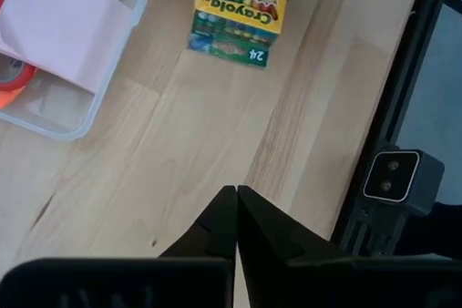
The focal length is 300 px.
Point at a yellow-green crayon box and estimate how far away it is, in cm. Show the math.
Position in the image: (239, 12)
Endpoints: (195, 12), (280, 27)
Apparent span = sqrt((280 - 195)^2 + (27 - 12)^2) = 86 px
True span ≈ 7.3 cm
Depth = focal length * true span / apparent span = 300 * 7.3 / 86 = 25.5 cm
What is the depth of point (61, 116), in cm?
23.5
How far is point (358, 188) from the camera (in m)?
0.278
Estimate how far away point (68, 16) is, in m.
0.211
